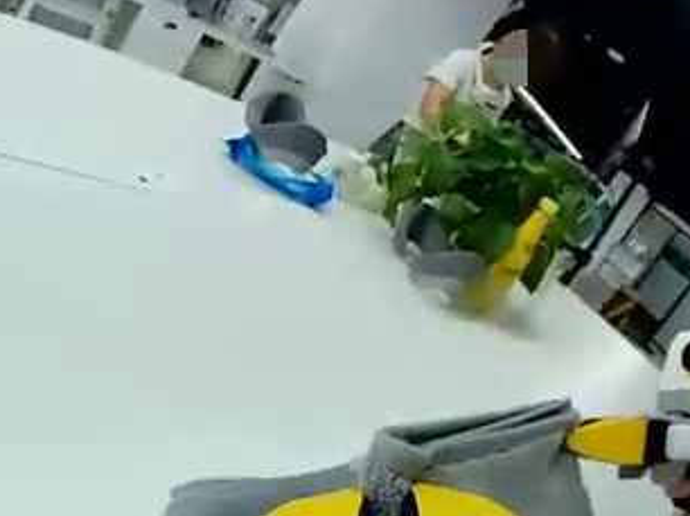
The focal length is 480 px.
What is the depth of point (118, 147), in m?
0.45
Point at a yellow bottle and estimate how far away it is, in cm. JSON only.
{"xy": [483, 296], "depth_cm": 74.6}
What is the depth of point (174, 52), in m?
2.26
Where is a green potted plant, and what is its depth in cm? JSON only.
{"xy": [474, 172], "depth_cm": 73.1}
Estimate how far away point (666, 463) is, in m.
0.23
